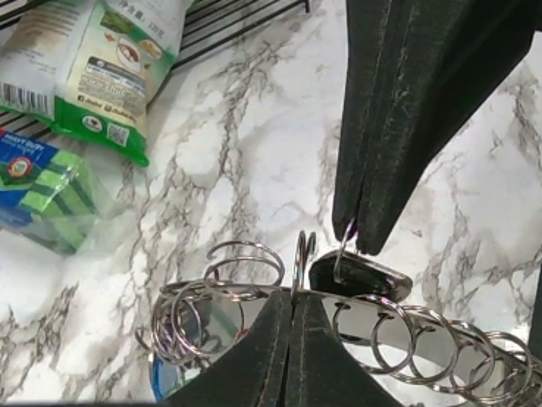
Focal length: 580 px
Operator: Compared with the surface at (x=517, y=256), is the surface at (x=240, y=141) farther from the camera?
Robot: yes
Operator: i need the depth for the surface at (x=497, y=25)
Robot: around 143 millimeters
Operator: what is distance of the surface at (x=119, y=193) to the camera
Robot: around 560 millimeters
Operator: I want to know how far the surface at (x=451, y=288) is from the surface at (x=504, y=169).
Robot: around 139 millimeters
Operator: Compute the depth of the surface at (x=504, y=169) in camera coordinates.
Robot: around 532 millimeters
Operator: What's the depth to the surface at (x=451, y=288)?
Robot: around 473 millimeters
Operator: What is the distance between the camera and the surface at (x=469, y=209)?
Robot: around 512 millimeters
